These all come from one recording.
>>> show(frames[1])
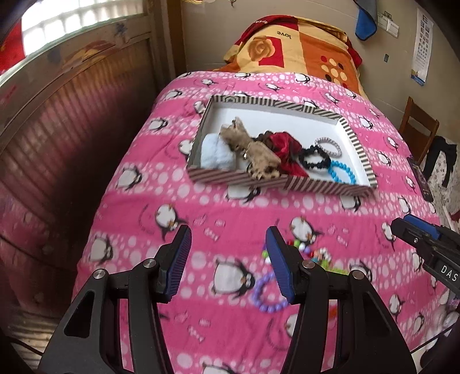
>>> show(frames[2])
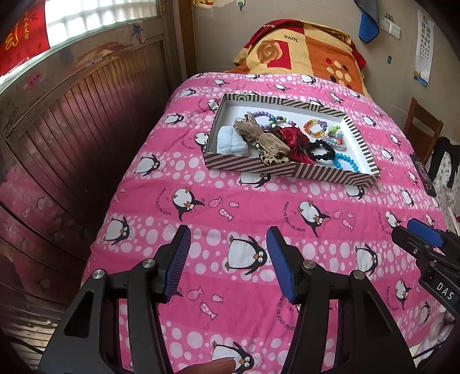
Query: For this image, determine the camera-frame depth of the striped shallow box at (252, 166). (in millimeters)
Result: 274
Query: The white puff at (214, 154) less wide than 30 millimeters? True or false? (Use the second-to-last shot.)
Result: False
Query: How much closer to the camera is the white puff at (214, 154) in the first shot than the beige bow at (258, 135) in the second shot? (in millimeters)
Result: 45
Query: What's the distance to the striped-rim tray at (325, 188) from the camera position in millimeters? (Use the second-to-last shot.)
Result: 246
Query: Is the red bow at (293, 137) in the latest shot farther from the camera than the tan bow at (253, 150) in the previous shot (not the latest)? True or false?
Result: True
